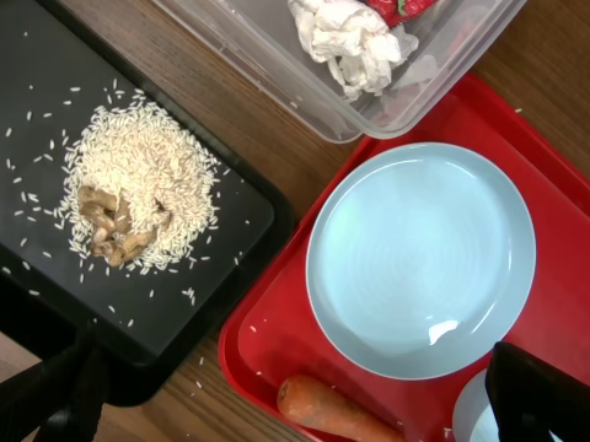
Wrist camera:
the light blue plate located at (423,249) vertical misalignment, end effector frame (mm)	down by 90
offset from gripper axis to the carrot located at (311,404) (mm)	right by 12 / down by 178
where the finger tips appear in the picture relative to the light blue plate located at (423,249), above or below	below
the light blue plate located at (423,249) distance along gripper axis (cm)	21
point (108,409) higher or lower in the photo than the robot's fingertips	lower
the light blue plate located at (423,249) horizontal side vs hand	right
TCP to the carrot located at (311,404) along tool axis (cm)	13
